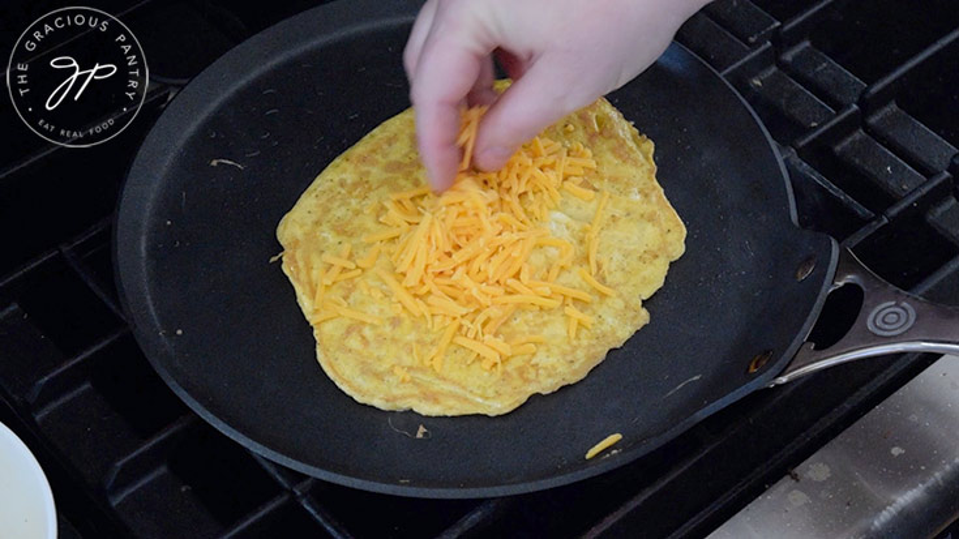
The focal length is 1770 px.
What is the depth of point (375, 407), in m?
0.769
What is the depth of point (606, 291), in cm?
80.1
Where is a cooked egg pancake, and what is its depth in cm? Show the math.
Pixel: (480, 264)
Edge pixels: (300, 307), (676, 217)
Size in the image = sqrt((676 - 300)^2 + (307 - 217)^2) = 387 px
Real size: about 17.5 cm
Depth = focal length * real size / size in the image = 1770 * 17.5 / 387 = 80.0 cm
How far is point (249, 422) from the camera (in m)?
0.750
